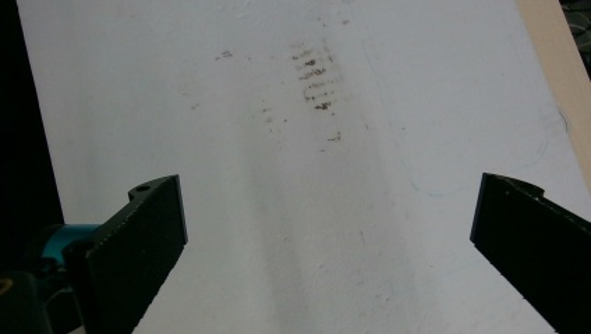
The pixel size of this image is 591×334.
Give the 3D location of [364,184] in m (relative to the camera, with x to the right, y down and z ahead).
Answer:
(0.066, 0.017, 0.291)

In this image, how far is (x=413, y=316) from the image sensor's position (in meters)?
0.28

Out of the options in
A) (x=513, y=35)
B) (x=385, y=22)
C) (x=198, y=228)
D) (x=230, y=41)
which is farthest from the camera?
(x=513, y=35)

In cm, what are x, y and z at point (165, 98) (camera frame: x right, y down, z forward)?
(-11.7, -6.2, 27.1)

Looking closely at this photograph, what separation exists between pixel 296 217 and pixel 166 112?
15.0 centimetres

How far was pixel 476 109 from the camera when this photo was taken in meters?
0.32

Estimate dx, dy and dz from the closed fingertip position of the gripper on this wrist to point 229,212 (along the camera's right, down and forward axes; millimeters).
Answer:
(-67, 34, 155)

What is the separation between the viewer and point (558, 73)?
1.166ft

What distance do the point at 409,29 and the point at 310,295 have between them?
0.28 meters

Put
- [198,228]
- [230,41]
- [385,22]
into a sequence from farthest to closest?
[385,22] > [230,41] > [198,228]

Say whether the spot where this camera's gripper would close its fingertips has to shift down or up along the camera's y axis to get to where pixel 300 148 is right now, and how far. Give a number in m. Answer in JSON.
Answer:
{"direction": "up", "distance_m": 0.024}

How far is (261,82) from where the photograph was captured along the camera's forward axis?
11.30 inches

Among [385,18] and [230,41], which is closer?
[230,41]

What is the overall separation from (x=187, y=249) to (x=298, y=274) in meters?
0.10

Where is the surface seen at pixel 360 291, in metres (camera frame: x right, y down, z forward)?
(0.060, 0.114, 0.276)

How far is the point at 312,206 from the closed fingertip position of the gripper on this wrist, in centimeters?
17.0

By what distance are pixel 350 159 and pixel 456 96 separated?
138 millimetres

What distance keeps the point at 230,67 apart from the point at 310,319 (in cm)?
24.0

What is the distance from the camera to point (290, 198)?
0.28 meters

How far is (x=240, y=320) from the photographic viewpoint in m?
0.26

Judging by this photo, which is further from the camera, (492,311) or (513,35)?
(513,35)

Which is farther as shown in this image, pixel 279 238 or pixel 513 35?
pixel 513 35

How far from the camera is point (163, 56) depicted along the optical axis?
275mm

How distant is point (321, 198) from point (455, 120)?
0.17 meters

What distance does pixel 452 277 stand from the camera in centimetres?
29.2

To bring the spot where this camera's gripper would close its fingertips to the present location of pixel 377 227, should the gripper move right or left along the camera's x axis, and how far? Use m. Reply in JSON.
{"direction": "right", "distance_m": 0.069}

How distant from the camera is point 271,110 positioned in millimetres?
285
